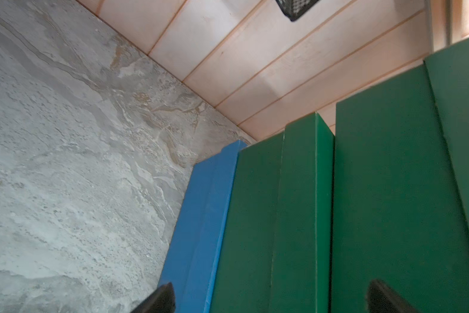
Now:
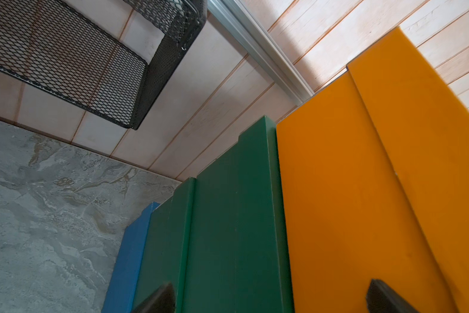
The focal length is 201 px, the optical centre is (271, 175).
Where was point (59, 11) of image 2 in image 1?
out of view
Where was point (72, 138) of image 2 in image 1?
[150, 51]
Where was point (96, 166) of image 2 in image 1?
[171, 88]
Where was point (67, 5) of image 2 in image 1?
out of view
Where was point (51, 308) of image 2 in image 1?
[126, 230]
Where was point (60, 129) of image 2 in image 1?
[141, 36]
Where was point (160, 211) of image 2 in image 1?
[256, 150]
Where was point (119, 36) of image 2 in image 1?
out of view
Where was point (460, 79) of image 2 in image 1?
out of view
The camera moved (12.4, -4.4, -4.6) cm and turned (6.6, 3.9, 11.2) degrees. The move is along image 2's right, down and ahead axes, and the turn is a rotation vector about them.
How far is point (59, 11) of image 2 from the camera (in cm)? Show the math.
In image 1: out of view, so can't triangulate
Estimated depth ≈ 22.9 cm
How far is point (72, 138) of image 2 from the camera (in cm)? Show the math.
In image 1: (150, 51)
Lens distortion: small, but non-square pixels can throw off triangulation
Estimated depth ≈ 38.0 cm
